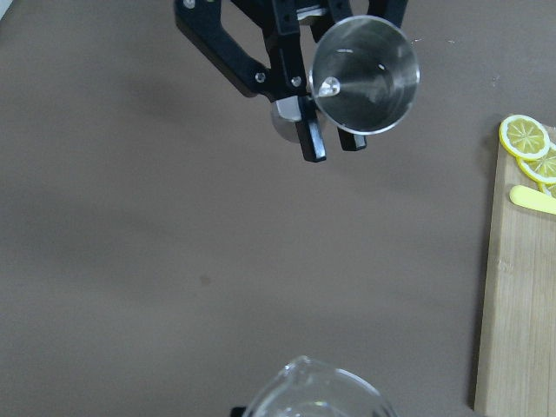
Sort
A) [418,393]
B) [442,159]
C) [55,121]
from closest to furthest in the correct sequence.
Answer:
1. [418,393]
2. [55,121]
3. [442,159]

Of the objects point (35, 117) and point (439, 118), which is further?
point (439, 118)

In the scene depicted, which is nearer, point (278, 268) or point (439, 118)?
point (278, 268)

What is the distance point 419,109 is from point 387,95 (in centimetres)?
31.9

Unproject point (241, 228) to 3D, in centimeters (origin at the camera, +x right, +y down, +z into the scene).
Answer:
(-3.8, 2.2, 40.0)

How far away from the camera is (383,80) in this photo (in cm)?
18.6

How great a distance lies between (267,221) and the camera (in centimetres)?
40.6

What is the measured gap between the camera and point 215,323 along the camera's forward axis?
370 mm

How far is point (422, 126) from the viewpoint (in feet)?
1.531

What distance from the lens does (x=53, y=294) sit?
35.6 centimetres

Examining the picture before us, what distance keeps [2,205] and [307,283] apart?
29.7cm

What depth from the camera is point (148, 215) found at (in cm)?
39.0

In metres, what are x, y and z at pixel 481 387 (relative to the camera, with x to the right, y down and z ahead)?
(0.192, 0.170, 0.379)

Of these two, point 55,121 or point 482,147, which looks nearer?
point 55,121

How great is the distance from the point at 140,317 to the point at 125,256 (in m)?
0.058

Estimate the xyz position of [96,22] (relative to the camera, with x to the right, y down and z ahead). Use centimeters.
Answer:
(-20.2, -20.5, 44.3)

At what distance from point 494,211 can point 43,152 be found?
1.552 feet

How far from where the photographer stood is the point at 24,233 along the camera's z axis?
36.8cm

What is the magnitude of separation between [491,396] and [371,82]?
0.333 meters

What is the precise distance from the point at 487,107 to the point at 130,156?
0.419 metres

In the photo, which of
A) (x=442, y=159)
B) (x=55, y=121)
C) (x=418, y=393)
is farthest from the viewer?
(x=442, y=159)

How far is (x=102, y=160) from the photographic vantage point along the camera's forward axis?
39.9cm

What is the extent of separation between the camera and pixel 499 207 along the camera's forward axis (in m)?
0.434
